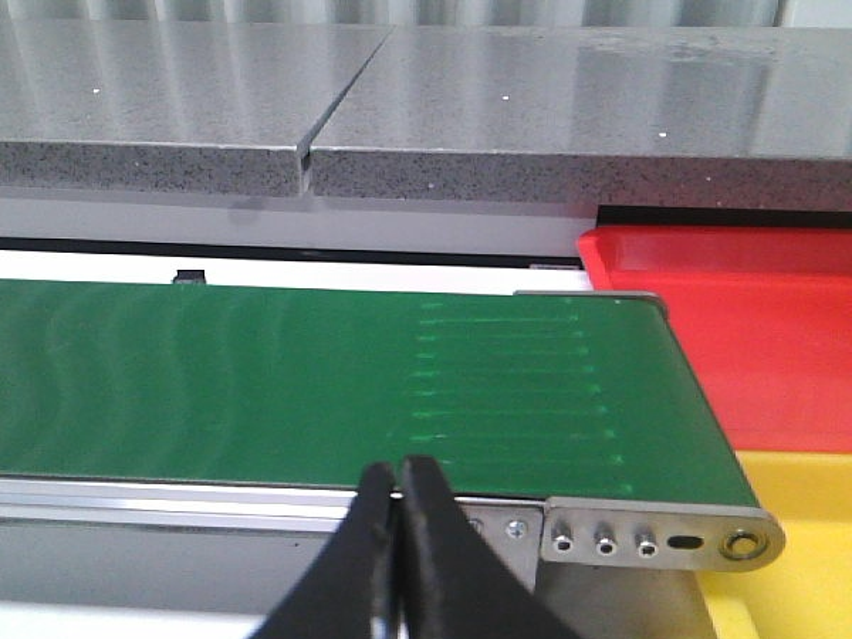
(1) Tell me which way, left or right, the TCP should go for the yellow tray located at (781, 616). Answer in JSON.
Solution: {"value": "right"}
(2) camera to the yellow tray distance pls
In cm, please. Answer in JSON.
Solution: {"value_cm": 28.2}
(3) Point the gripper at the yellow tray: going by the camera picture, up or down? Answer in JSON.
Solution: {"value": "down"}
